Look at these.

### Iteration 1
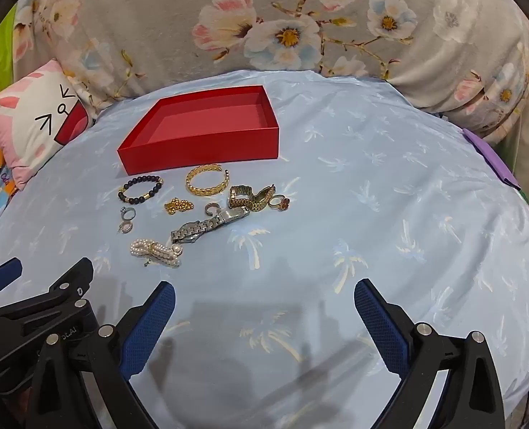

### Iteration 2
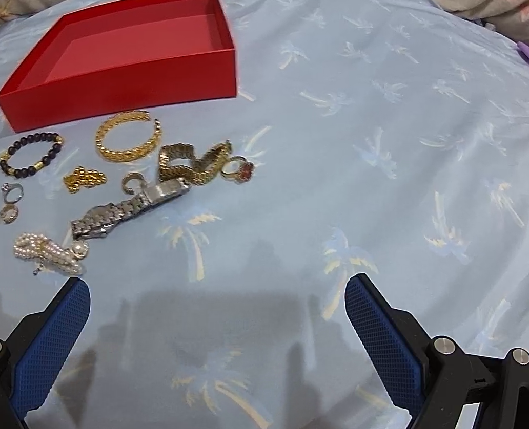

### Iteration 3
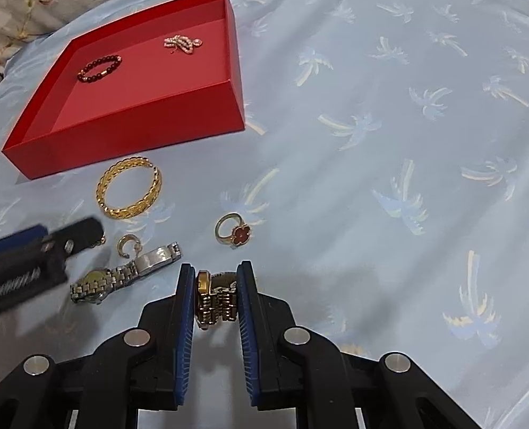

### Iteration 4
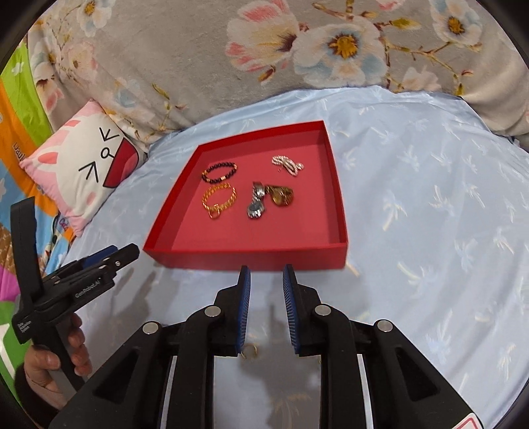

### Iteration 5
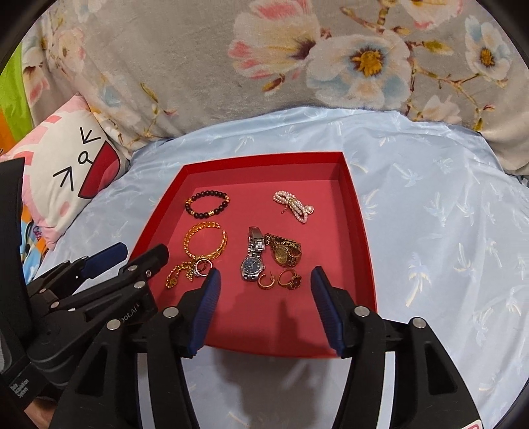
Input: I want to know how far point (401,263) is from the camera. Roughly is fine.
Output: 182mm
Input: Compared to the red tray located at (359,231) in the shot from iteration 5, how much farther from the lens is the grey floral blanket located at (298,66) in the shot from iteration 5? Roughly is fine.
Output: 124mm
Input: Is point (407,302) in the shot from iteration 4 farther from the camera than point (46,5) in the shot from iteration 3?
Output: no
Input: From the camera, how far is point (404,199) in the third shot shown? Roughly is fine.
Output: 203mm
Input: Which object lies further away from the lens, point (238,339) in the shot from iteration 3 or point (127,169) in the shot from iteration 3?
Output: point (127,169) in the shot from iteration 3
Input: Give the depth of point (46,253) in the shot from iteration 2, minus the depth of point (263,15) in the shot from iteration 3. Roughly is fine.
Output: -198mm
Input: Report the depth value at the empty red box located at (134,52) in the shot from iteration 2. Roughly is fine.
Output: 337mm
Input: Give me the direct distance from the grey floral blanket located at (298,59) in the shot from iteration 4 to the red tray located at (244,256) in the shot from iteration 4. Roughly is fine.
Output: 440mm
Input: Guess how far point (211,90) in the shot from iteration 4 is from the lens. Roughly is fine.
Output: 444mm
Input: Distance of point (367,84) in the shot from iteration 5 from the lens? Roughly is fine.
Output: 304mm
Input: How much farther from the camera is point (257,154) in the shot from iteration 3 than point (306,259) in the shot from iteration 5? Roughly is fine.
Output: 33mm
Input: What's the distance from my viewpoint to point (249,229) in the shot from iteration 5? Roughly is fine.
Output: 254mm
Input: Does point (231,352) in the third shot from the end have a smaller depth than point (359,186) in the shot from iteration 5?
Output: yes
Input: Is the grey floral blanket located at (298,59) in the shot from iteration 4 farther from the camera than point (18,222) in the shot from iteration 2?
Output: yes
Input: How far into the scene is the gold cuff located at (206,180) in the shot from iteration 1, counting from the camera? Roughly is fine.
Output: 288mm
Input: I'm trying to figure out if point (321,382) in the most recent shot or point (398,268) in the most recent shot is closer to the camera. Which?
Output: point (321,382) in the most recent shot
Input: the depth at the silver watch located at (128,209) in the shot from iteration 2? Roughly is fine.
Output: 197mm
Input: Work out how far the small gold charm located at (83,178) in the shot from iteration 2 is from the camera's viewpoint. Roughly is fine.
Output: 215mm
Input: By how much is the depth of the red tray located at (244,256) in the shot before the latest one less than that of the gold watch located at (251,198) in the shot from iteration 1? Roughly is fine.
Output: 56mm
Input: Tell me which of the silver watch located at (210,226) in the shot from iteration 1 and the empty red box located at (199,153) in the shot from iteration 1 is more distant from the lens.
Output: the empty red box
